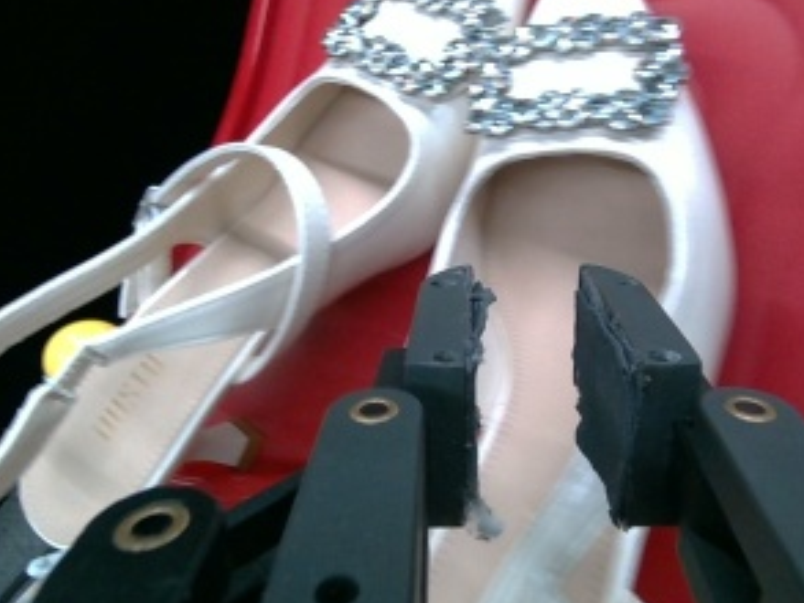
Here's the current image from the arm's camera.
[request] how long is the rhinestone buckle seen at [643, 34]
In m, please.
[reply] It's 0.060 metres long.
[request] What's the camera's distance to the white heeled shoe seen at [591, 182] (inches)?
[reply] Maybe 7.3 inches.
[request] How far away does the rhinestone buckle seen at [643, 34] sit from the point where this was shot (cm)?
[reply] That's 17.2 centimetres.
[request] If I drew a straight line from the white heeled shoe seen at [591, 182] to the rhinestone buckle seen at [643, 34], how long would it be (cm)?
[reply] Looks like 4.5 centimetres.
